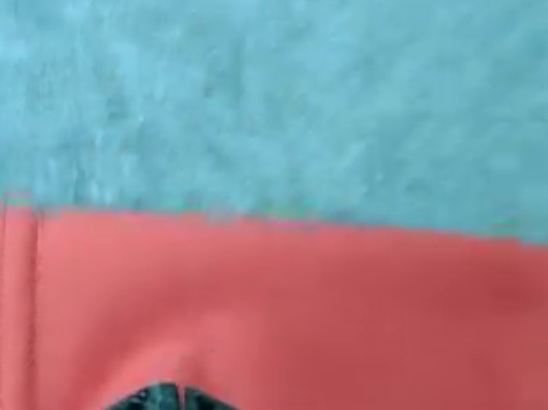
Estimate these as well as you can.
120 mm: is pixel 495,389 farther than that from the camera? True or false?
true
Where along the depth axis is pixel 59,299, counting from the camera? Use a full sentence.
The distance from the camera to pixel 59,299 is 173 mm.
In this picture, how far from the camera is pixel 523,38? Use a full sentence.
Pixel 523,38 sits 215 mm from the camera.
